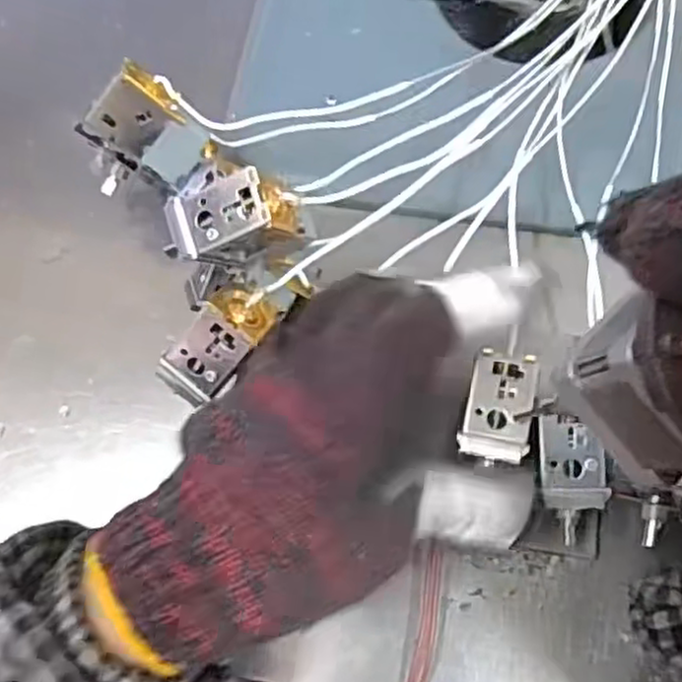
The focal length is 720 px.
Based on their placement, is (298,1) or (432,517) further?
(298,1)

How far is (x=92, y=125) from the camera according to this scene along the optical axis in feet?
1.071

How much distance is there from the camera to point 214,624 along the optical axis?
0.215 meters

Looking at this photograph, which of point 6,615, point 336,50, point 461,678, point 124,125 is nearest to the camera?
point 6,615

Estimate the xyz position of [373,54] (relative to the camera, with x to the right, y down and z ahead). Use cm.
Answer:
(1.8, -16.4, 41.2)

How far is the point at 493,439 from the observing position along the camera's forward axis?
0.809ft

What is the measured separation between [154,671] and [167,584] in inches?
1.10

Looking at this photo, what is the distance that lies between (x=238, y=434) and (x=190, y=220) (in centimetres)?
8.6

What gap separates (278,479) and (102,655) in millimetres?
74

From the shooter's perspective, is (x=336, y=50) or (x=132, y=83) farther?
(x=336, y=50)

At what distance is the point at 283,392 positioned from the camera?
227 mm

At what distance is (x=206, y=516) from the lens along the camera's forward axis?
0.220 meters

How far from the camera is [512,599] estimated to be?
306 millimetres

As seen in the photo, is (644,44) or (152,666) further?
(644,44)

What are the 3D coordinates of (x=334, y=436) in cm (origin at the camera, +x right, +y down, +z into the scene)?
(-0.2, 2.9, 21.6)

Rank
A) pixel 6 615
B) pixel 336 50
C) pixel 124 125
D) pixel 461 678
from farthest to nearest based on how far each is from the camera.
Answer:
pixel 336 50 > pixel 124 125 > pixel 461 678 > pixel 6 615

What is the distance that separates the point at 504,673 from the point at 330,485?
144mm

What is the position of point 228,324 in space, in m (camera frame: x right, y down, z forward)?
(-0.039, -0.006, 0.251)

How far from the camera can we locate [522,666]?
0.298 metres

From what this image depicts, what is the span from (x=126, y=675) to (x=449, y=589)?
14.6cm

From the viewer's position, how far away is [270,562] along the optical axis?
21.3cm

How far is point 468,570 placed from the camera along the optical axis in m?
0.311

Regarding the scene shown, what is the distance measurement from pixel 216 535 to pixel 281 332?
78mm
